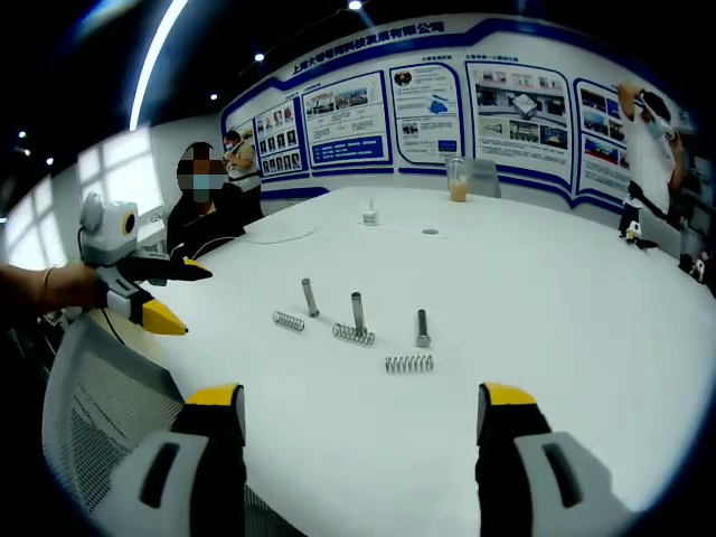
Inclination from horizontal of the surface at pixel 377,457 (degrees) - 0°
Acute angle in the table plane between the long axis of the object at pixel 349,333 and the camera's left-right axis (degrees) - 26°
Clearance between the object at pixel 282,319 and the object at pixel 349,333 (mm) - 39 mm
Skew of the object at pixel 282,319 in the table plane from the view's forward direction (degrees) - 59°
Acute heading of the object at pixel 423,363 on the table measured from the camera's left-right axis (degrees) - 4°
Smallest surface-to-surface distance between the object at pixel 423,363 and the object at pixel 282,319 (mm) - 124 mm
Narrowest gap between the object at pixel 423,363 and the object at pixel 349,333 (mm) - 34 mm
